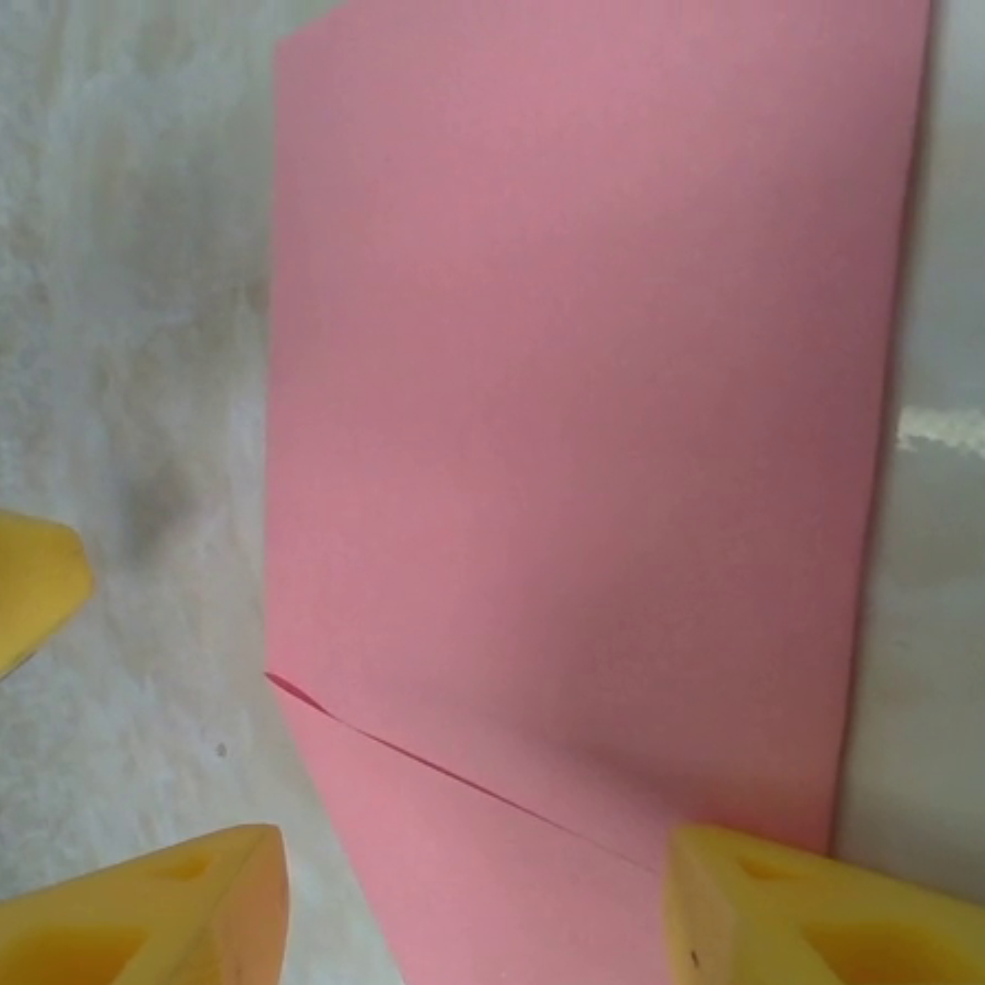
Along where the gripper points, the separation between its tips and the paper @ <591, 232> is 0.037 meters.
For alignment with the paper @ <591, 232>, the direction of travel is right.
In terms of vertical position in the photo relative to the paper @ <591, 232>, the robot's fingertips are further down.
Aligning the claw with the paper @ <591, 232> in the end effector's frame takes 0.013 meters to the right and 0.061 meters up.
